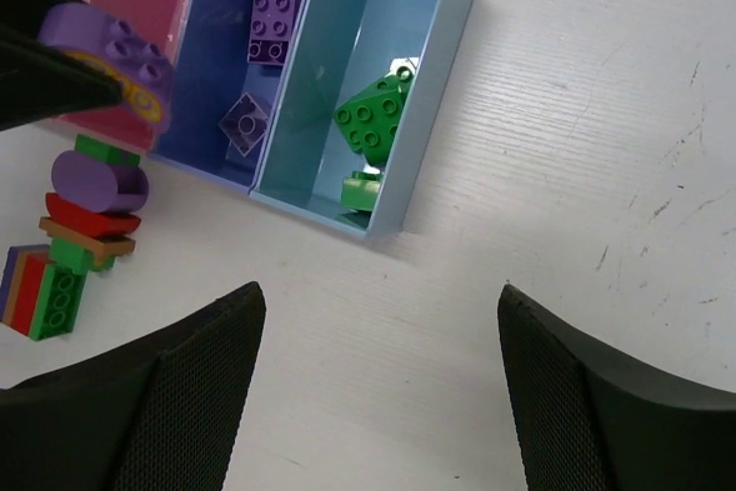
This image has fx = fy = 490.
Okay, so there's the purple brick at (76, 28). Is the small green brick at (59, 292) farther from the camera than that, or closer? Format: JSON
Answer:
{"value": "farther"}
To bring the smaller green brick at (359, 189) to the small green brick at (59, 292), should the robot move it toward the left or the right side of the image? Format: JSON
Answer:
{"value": "left"}
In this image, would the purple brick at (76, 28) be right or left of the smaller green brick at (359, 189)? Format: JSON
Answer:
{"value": "left"}
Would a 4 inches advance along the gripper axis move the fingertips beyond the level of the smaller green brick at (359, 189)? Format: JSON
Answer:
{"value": false}
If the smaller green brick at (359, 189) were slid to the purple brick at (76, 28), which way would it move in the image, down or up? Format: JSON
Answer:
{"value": "up"}
